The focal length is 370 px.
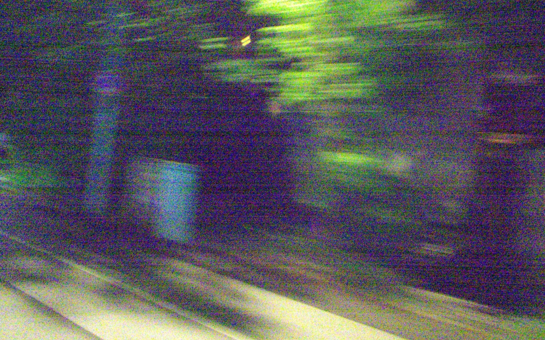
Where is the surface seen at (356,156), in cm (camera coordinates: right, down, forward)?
(120, -19, 524)

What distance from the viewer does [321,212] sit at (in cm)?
555

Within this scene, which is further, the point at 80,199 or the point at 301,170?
the point at 301,170

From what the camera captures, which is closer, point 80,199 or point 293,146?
point 80,199

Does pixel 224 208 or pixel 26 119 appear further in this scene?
pixel 224 208

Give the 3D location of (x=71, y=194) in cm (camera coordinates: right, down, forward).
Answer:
(-419, 49, 777)

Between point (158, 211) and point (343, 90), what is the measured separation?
3.10m

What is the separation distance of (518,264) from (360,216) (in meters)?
2.98

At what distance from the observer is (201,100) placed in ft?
33.0

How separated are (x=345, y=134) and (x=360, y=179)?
2.22 feet

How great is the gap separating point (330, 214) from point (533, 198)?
324 cm

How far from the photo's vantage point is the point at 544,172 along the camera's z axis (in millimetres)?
5260

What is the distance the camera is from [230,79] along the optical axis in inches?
271

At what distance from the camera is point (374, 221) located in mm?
5082

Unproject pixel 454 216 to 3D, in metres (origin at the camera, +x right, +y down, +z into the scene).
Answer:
(6.62, 1.64, 13.29)

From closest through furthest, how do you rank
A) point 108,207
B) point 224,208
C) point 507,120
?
point 108,207 → point 224,208 → point 507,120

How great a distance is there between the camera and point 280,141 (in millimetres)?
13493

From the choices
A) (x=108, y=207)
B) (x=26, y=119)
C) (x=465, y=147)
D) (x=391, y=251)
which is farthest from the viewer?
(x=465, y=147)

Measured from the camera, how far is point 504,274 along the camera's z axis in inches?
264

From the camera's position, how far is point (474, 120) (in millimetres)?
13104

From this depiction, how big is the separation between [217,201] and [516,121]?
12.1 meters

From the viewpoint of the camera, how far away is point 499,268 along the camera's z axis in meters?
6.60

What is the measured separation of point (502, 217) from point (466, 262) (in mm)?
1027
